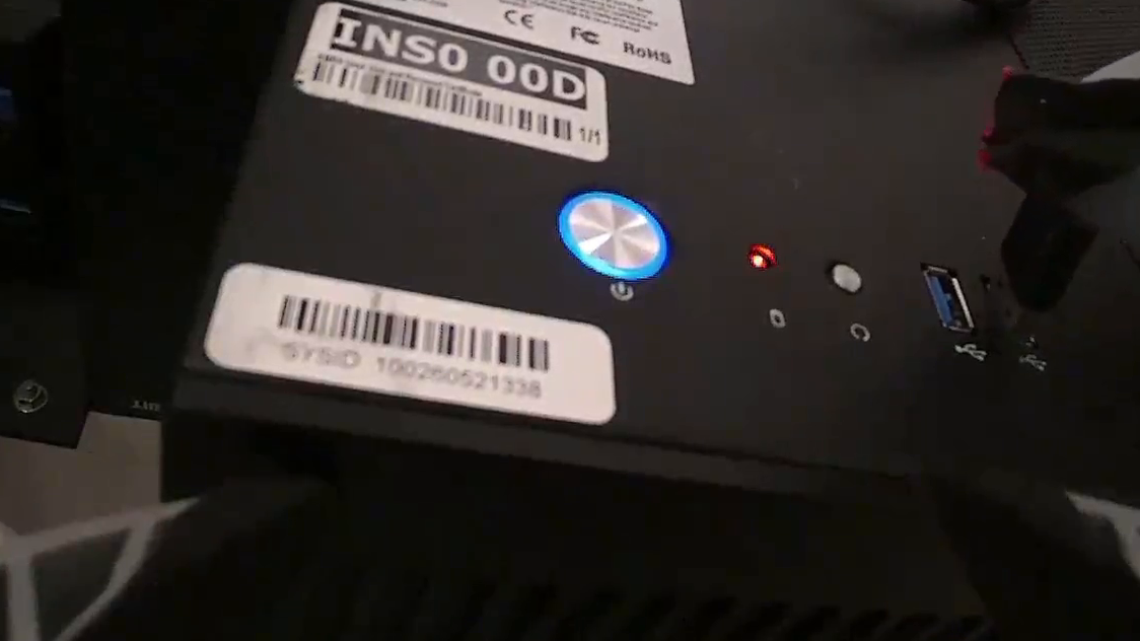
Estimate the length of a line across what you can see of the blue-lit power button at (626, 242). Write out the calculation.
Actual size: about 1.8 cm
Endpoints: (561, 210), (666, 262)
Size in the image = sqrt((666 - 561)^2 + (262 - 210)^2) = 117 px
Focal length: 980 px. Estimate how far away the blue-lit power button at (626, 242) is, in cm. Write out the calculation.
Distance from the camera = focal length * actual size / size in the image = 980 * 1.8 / 117 = 15.1 cm
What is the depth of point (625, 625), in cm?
15.2
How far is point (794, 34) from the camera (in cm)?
21.6
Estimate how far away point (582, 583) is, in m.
0.14
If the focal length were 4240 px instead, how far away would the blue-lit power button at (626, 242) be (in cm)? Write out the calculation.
Distance from the camera = focal length * actual size / size in the image = 4240 * 1.8 / 117 = 65.2 cm
